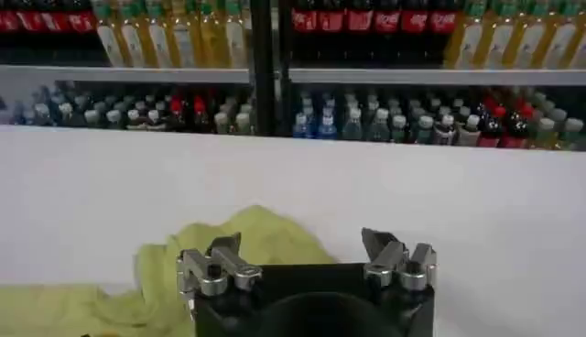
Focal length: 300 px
The z-distance from the camera to the surface at 305,84 is 102 cm.
The estimated depth of the sleeve at 266,233 from the camera is 26 cm.
Looking through the camera, the surface at 302,37 is about 82 cm away.
In camera coordinates, the surface at 513,97 has a depth of 95 cm.
Measured from the camera, the surface at 87,234 is 26 cm away.
Ranking the surface at 408,67 and the surface at 19,179 by depth, the farther comes out as the surface at 408,67.
